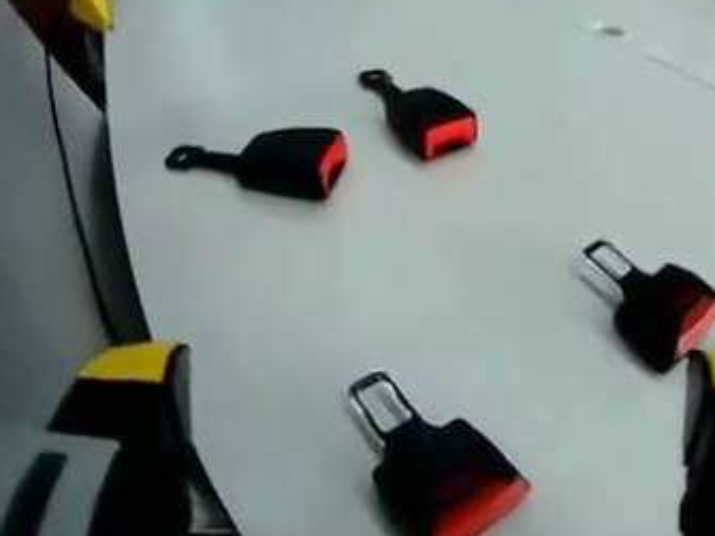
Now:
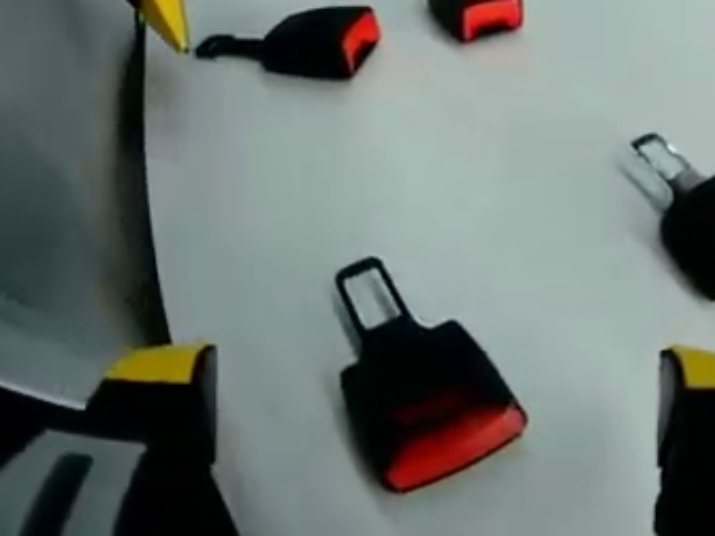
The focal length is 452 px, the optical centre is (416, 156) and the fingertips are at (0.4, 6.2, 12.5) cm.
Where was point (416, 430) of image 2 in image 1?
[443, 506]
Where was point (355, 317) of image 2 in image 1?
[373, 423]
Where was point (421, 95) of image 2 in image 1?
[389, 214]
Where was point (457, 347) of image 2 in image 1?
[467, 439]
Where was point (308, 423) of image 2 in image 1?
[344, 514]
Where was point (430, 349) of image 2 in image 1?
[444, 443]
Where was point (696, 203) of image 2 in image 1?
[644, 297]
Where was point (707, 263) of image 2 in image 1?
[655, 345]
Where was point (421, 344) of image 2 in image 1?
[436, 441]
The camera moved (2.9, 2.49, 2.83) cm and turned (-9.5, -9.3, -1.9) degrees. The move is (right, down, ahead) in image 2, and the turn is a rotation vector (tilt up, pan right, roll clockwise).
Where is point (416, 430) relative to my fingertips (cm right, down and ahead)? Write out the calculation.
Match in image 1: (443, 506)
Lens distortion: significant, but it mostly cancels in the depth
Without the rotation = (443, 506) rotated by (9.5, 9.3, 1.9) degrees = (502, 406)
Shift in x = 502 − 416 = 86 px
Pixels from centre = 502 − 416 = 86 px
Depth = (focal length × move right − pixels from centre × move ahead) ÷ shift = (452 × 2.9 − 86 × 2.83) ÷ 86 = (1310.8 − 243.38) ÷ 86 = 1067.42 ÷ 86 = 12.4 cm
Right of the camera ≈ 0.0 cm
Down from the camera ≈ 8.7 cm
Offset = (right, down, depth) − fingertips = (0.0, 8.7, 12.4) − (0.4, 6.2, 12.5) = (-0.4, 2.5, -0.1) cm
Would the fingertips close on that exact spot? no
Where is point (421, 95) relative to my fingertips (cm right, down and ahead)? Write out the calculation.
Match in image 1: (389, 214)
Lens distortion: small
Without the rotation = (389, 214) rotated by (9.5, 9.3, 1.9) degrees = (462, 139)
Shift in y = 139 − 95 = 44 px
Pixels from centre = 139 − 156 = -17 px
Depth = (focal length × move down − pixels from centre × move ahead) ÷ shift = (452 × 2.49 − (-17) × 2.83) ÷ 44 = (1125.48 − (-48.11)) ÷ 44 = 1173.59 ÷ 44 = 26.7 cm
Right of the camera = (x − centre x) × depth ÷ focal length = (421 − 416) × 26.7 ÷ 452 = 0.3 cm
Down from the camera = (y − centre y) × depth ÷ focal length = (95 − 156) × 26.7 ÷ 452 = -3.6 cm
Offset = (right, down, depth) − fingertips = (0.3, -3.6, 26.7) − (0.4, 6.2, 12.5) = (-0.1, -9.8, 14.2) cm
Would the fingertips close on that exact spot? no
